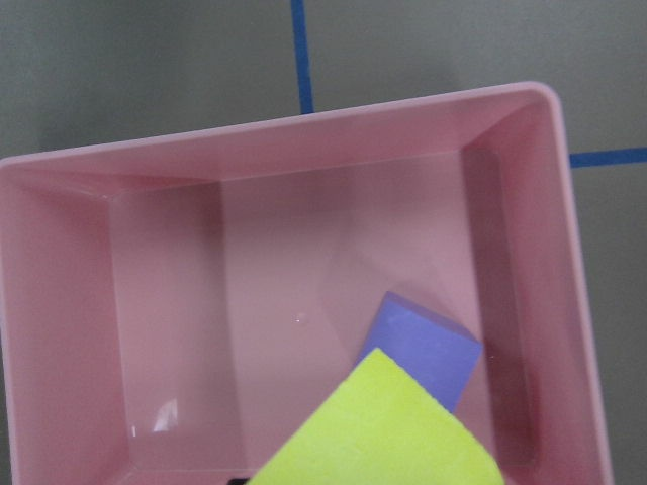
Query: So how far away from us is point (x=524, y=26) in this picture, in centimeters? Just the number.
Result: 32.8
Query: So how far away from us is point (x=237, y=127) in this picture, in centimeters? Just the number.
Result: 24.8
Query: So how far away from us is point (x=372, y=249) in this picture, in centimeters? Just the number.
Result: 34.5
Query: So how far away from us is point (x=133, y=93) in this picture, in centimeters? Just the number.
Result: 38.4
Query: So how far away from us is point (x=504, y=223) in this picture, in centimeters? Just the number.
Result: 32.7
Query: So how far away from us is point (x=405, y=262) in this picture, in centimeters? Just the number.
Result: 34.1
